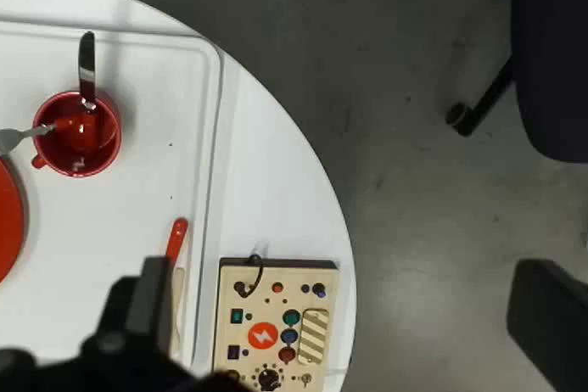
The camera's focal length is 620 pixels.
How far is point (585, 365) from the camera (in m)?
0.131
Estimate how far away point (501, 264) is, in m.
1.632
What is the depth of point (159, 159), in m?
0.734
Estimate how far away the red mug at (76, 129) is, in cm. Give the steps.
Physical span ~ 9.0 cm
Edges: (76, 91), (76, 176)
Span in pixels = 176 - 91 = 85 px
Distance from the camera = focal length * physical span / span in pixels = 620 * 9.0 / 85 = 65.6 cm
